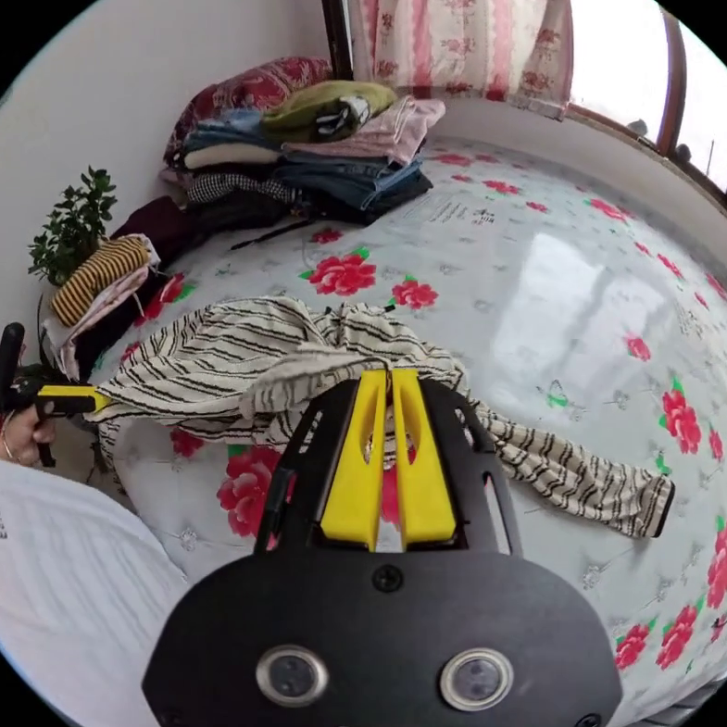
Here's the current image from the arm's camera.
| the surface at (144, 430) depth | 0.44 metres |
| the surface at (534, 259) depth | 0.63 metres |
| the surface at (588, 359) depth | 0.43 metres |
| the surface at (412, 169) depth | 0.80 metres |
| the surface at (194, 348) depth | 0.53 metres |
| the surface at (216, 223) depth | 0.88 metres |
